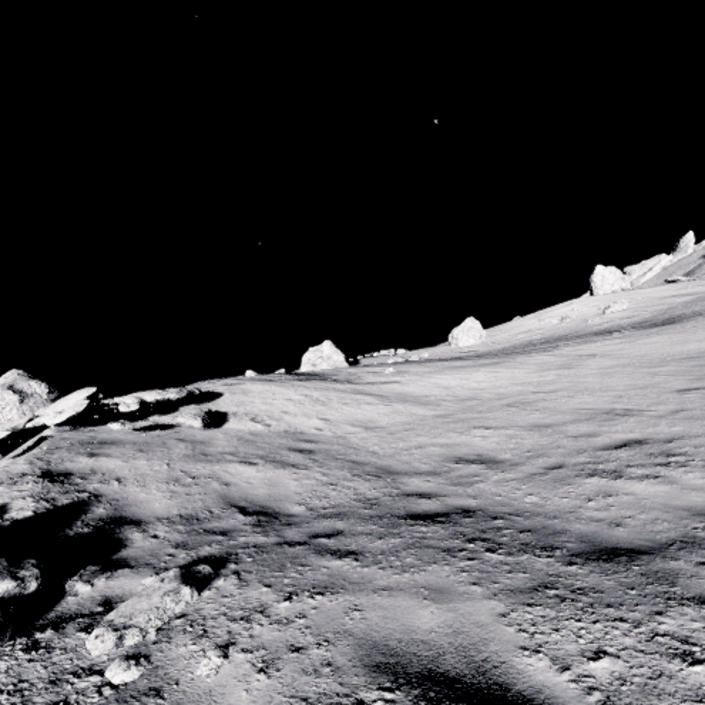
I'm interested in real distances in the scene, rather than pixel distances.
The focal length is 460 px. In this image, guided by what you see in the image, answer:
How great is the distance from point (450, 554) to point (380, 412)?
846cm

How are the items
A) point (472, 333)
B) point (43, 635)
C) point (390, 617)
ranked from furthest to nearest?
point (472, 333) > point (43, 635) > point (390, 617)

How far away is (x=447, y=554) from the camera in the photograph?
4937mm

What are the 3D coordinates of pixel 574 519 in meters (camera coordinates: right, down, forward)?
(2.77, 2.06, 5.72)

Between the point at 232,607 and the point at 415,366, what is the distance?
17.8 m

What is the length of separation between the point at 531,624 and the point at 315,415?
9963 millimetres

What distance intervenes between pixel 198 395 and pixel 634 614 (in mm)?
12972

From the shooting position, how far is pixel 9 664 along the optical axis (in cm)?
386

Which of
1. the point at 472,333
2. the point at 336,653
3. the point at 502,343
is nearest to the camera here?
the point at 336,653

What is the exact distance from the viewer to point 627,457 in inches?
295

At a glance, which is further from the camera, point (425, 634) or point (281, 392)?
point (281, 392)

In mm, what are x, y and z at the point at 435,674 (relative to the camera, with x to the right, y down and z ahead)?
(569, 2168, 3243)

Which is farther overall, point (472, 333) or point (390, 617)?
point (472, 333)

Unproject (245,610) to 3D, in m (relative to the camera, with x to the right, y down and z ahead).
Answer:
(-0.91, 2.22, 4.18)

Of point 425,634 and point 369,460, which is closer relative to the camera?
point 425,634

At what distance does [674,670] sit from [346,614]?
232 cm

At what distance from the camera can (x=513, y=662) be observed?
3253 mm

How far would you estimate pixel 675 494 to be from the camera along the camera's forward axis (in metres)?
5.85

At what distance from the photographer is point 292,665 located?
3.48m

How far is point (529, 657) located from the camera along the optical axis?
10.8 feet

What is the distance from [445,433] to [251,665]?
7683mm

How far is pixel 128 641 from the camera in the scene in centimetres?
391

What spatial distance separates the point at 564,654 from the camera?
129 inches
